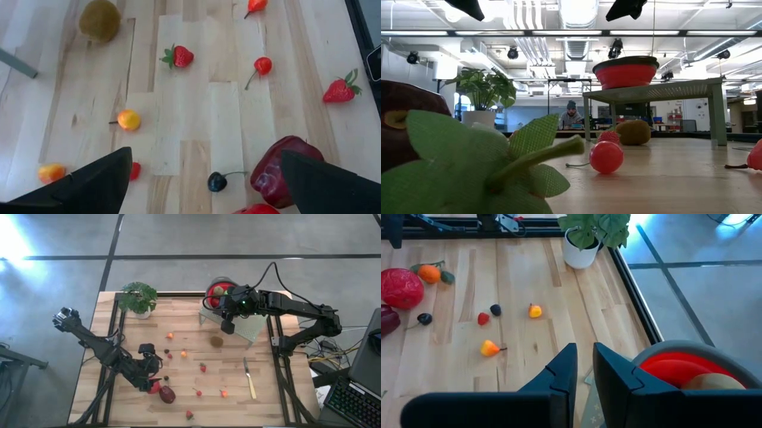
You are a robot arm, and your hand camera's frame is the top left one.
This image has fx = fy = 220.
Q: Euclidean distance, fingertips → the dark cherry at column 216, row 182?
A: roughly 17.1 cm
